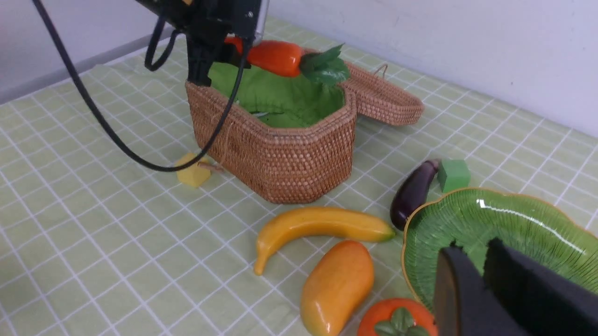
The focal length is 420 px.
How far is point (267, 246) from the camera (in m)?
0.53
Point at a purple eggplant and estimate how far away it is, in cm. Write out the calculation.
Pixel: (409, 197)
Edge pixels: (403, 182), (425, 200)
Size in the image = sqrt((425 - 403)^2 + (200 - 182)^2) = 28 px
Real size ≈ 3.9 cm
Depth = focal length * real size / size in the image = 420 * 3.9 / 28 = 58.5 cm
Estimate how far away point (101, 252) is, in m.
0.56
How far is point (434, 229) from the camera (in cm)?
55.2
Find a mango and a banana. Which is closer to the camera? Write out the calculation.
Mango: at (339, 283), depth ≈ 45.8 cm
Banana: at (312, 220), depth ≈ 54.9 cm
Depths: 45.8 < 54.9
Closer: mango
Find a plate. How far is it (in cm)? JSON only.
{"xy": [476, 213], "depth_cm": 57.4}
